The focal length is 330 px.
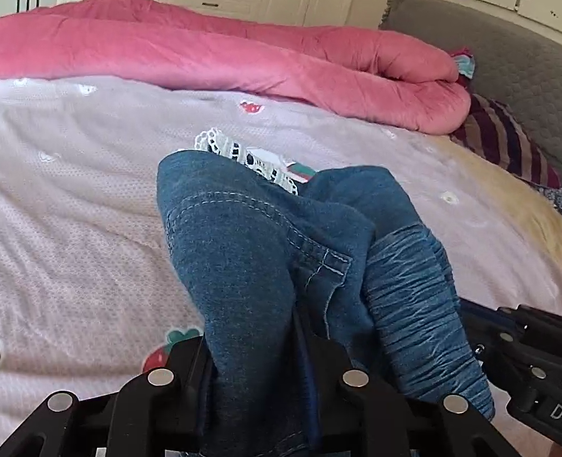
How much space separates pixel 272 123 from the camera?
52.7cm

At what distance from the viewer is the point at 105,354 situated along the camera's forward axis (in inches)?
7.50

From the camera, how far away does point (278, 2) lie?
224.0cm

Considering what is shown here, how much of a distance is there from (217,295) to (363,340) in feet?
0.205

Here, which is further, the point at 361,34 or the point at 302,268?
the point at 361,34

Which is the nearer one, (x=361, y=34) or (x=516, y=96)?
(x=361, y=34)

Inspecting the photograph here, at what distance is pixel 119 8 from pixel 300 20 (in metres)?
1.845

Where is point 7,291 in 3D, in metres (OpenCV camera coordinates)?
(-0.212, 0.049, 0.190)

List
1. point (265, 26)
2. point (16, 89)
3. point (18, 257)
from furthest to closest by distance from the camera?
point (265, 26) > point (16, 89) > point (18, 257)

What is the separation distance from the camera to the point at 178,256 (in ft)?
0.361

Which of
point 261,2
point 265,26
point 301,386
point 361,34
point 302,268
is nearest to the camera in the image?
point 301,386

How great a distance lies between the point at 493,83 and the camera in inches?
47.55

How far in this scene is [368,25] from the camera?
90.03 inches

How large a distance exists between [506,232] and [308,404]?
539mm

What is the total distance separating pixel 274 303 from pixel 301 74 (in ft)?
2.101

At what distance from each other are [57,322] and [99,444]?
179mm

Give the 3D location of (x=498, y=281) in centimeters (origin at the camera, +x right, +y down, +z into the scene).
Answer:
(28.7, 6.7, 36.4)

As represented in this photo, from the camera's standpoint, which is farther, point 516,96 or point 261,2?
point 261,2

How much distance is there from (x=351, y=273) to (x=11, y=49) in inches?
30.07

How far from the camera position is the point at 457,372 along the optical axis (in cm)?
10.1

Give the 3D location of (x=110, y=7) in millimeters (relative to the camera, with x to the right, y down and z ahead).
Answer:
(-650, -880, 966)

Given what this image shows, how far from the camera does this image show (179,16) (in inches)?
42.70

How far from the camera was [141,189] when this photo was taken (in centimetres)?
32.3
